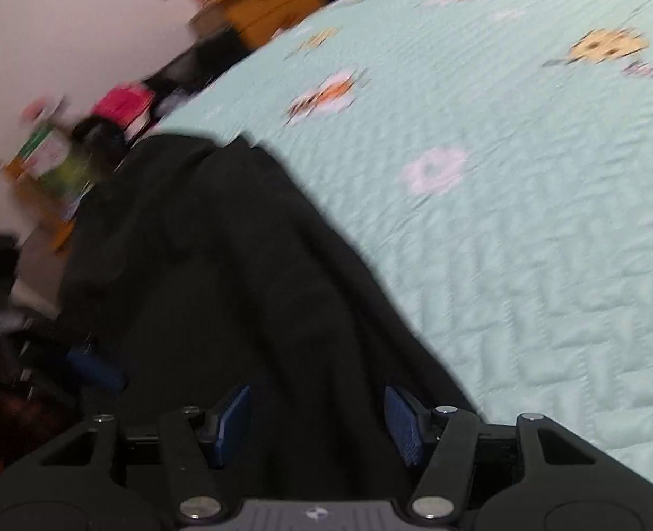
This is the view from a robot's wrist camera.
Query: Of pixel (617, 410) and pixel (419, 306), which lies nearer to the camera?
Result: pixel (617, 410)
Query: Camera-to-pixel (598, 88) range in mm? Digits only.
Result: 237
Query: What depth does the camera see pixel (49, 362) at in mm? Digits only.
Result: 219
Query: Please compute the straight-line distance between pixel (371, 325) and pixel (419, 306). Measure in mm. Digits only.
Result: 27
